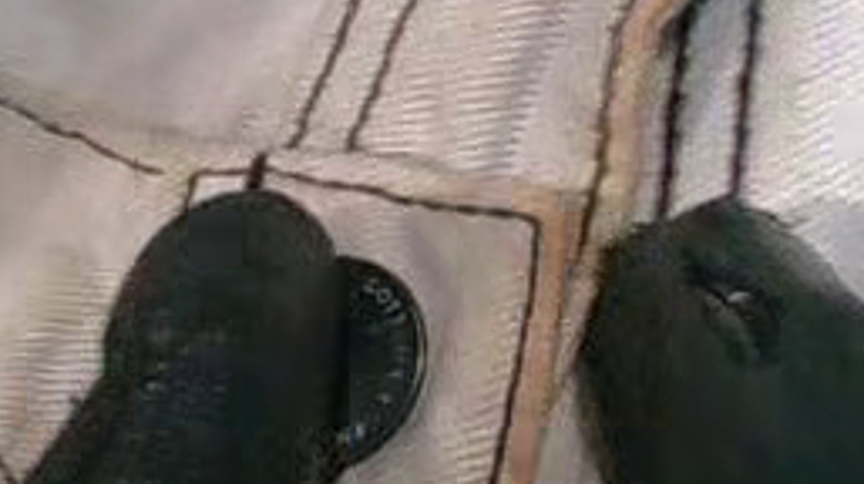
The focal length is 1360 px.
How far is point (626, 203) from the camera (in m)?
0.11
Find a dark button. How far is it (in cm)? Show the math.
Pixel: (384, 324)
Edge pixels: (371, 455), (387, 271)
Apparent size = sqrt((387 - 371)^2 + (455 - 271)^2) = 185 px
Actual size: about 1.4 cm
Distance from the camera = focal length * actual size / apparent size = 1360 * 1.4 / 185 = 10.3 cm
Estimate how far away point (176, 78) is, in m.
0.12
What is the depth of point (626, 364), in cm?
9.1
